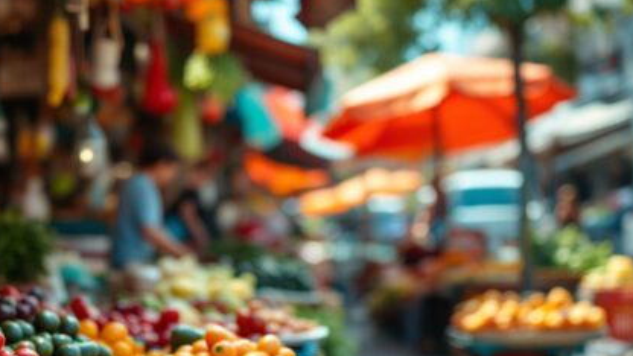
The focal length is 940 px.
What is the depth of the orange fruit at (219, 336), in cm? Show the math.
Endpoints: (207, 346), (234, 334)
Real span ≈ 12.5 cm
Span in pixels = √((234 − 207)² + (346 − 334)²) = 30 px
Depth = focal length × real span ÷ span in pixels = 940 × 12.5 ÷ 30 = 391.7 cm
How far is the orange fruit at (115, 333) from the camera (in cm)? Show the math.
Endpoints: (100, 334), (129, 334)
Real span ≈ 13.7 cm
Span in pixels = 129 − 100 = 29 px
Depth = focal length × real span ÷ span in pixels = 940 × 13.7 ÷ 29 = 444.1 cm
